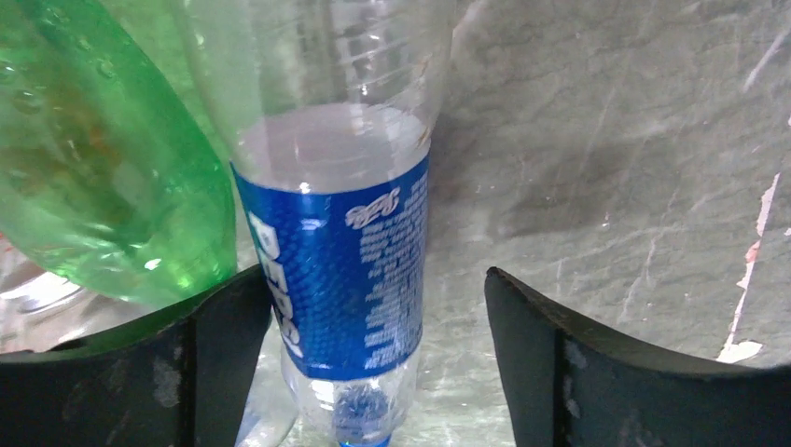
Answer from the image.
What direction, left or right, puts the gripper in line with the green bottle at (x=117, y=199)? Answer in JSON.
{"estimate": "left"}
